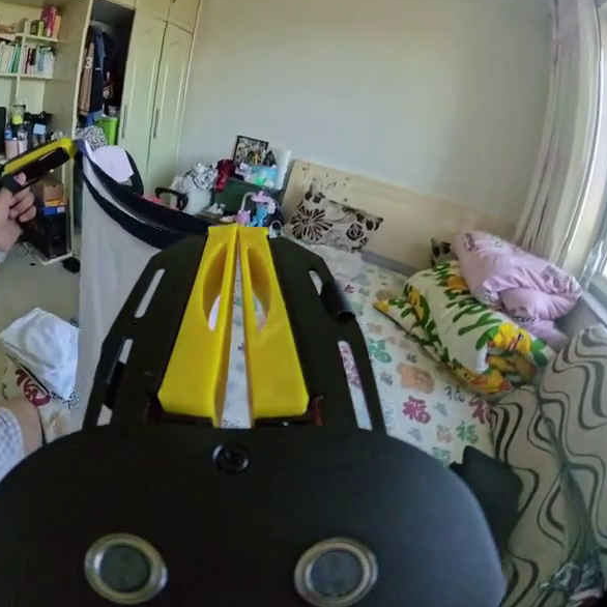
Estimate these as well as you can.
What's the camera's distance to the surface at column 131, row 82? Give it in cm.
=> 156.5 cm
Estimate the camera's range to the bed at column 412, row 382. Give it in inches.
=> 44.4 in
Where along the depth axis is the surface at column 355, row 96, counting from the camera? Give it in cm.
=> 180.3 cm
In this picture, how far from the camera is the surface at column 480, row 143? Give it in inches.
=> 66.1 in
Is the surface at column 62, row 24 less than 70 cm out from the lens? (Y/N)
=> N
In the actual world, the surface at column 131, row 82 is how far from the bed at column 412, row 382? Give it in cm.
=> 274.5 cm
